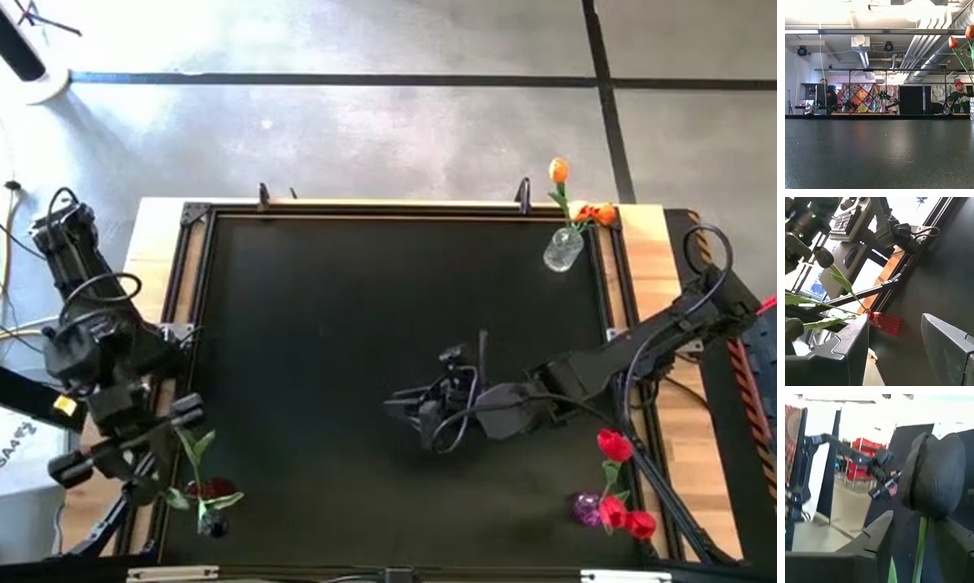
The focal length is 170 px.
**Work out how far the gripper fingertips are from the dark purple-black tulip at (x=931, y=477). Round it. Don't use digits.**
three centimetres

